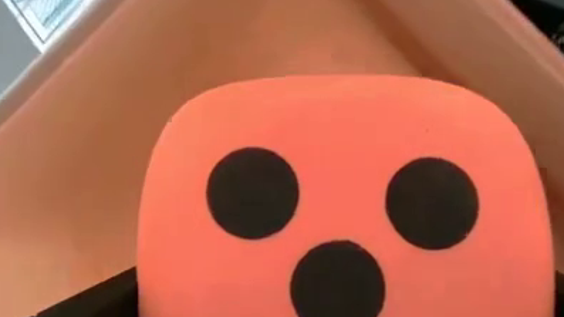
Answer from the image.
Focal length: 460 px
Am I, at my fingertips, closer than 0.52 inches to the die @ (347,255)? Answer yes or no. no
